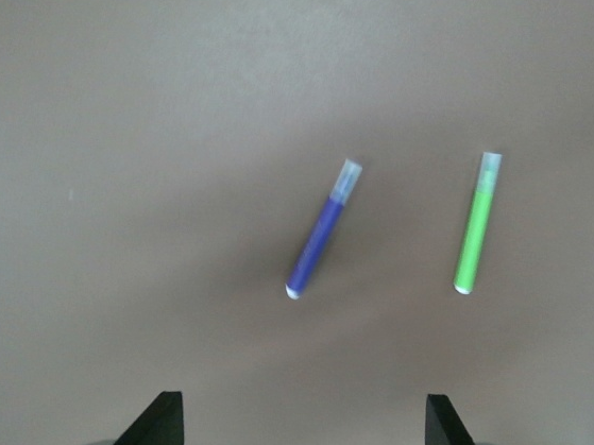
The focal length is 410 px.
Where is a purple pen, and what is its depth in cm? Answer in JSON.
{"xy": [324, 230], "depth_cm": 36.0}
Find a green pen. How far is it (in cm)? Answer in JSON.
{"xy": [477, 222], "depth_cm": 36.3}
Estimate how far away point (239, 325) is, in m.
0.388
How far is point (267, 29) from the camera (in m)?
0.308
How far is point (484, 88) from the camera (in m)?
0.336
